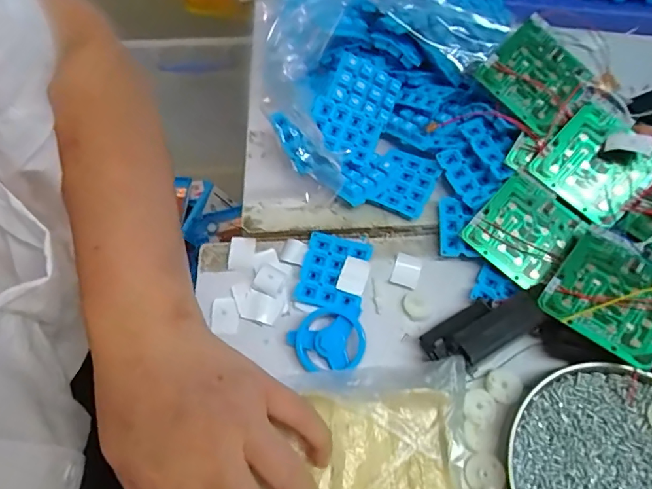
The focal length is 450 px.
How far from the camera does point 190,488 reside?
21.0 centimetres

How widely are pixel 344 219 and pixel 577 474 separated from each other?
231 mm

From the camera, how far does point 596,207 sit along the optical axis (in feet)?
1.084

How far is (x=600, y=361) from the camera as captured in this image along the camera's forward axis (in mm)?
293

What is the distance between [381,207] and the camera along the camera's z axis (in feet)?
1.211

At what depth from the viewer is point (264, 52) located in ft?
1.454

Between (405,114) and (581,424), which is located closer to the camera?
(581,424)

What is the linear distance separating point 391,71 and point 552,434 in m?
0.309

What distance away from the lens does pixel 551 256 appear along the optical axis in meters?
0.330

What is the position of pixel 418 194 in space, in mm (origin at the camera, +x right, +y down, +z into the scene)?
(76, -41, 373)

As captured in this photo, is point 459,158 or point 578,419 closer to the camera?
point 578,419

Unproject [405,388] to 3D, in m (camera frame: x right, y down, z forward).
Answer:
(0.049, 0.088, 0.278)

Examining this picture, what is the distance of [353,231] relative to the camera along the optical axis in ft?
1.209

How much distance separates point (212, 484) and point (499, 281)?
0.238 metres

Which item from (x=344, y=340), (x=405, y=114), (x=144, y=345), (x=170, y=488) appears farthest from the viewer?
(x=405, y=114)

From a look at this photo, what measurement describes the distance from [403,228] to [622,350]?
16.9cm

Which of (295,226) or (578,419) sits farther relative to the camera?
(295,226)

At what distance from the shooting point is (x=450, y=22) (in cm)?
36.4

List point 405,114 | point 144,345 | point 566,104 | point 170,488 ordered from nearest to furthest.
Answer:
point 170,488 < point 144,345 < point 566,104 < point 405,114

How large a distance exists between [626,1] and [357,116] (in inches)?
13.07

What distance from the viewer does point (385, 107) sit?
395 millimetres

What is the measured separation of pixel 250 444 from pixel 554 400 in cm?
19.6

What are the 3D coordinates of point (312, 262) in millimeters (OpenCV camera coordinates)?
(-10, 14, 354)
